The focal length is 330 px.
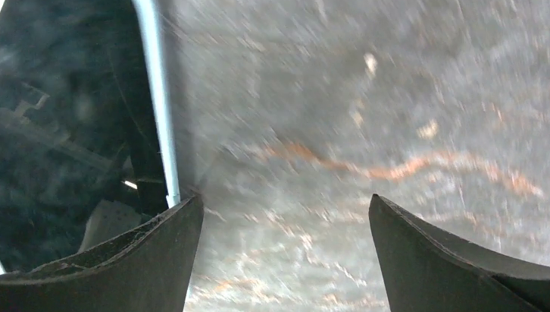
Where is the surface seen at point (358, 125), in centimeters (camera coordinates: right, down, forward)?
(3.9, -1.4, 14.9)

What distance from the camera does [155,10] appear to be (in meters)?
0.116

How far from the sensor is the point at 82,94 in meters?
0.124

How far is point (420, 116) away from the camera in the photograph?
0.500 ft

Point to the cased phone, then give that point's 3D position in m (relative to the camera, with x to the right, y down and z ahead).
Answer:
[60, 134], at (-0.083, -0.008, 0.129)

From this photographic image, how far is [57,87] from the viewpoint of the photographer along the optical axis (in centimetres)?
12.2

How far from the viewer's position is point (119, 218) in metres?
0.150

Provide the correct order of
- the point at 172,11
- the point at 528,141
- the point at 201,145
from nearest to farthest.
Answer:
1. the point at 172,11
2. the point at 201,145
3. the point at 528,141

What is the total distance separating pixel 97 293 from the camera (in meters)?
0.069

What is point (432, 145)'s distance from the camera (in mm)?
161

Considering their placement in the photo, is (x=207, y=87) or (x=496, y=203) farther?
(x=496, y=203)

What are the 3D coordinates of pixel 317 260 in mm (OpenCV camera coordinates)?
(25, 59, 184)

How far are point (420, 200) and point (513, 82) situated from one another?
2.88 inches

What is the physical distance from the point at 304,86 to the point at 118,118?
7.5 cm

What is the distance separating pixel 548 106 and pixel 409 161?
7.8 cm

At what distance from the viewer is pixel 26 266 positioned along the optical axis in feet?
0.502

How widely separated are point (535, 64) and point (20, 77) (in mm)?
216

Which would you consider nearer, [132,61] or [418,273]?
[418,273]
